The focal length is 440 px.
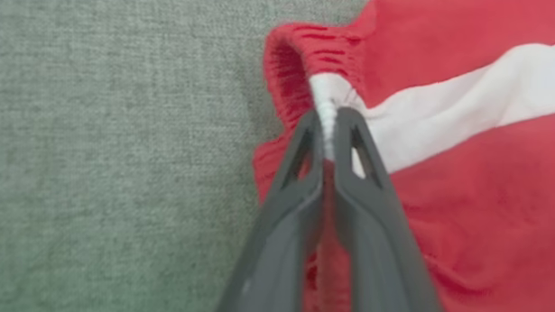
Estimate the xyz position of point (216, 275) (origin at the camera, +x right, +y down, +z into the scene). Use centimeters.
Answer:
(-1.4, 2.8, 11.1)

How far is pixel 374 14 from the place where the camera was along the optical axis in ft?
0.48

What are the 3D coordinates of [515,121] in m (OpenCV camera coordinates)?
(0.086, -0.012, 0.148)

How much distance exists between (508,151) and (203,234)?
10.4 cm

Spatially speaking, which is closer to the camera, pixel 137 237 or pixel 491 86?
pixel 137 237

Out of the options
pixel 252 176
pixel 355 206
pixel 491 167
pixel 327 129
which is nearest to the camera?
pixel 355 206

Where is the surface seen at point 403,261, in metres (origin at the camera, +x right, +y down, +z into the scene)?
(0.019, 0.016, 0.067)

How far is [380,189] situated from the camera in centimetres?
8.0

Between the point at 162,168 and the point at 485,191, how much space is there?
9.9cm

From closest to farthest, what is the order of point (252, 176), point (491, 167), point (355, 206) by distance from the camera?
point (355, 206) → point (252, 176) → point (491, 167)

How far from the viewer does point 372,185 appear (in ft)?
0.26

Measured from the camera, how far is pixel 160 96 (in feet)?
0.38

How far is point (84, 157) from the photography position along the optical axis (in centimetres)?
10.6

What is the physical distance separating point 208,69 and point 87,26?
0.107 feet

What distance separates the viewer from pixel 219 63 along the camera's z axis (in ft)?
0.41

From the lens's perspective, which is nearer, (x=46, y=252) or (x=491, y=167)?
(x=46, y=252)

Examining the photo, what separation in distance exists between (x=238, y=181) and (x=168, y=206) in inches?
0.73

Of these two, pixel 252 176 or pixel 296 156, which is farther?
pixel 252 176

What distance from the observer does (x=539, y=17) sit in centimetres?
17.2

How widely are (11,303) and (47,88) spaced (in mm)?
47

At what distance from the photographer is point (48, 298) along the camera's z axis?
9.8 cm

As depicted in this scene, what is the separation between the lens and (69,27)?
0.11m

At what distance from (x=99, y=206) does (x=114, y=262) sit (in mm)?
13
